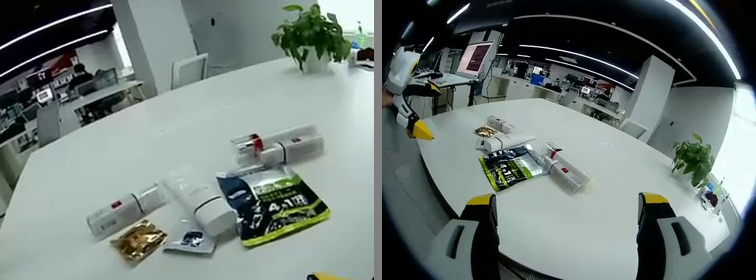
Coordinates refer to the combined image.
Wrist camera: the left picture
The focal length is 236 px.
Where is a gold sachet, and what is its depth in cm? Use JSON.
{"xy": [138, 240], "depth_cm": 30.0}
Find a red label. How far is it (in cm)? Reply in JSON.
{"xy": [117, 204], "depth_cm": 34.2}
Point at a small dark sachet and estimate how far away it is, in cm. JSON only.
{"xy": [191, 239], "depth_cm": 27.5}
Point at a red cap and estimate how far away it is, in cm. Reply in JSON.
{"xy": [257, 142], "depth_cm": 36.8}
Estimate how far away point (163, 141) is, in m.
0.589
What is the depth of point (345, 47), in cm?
71.4
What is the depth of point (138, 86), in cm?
248.6
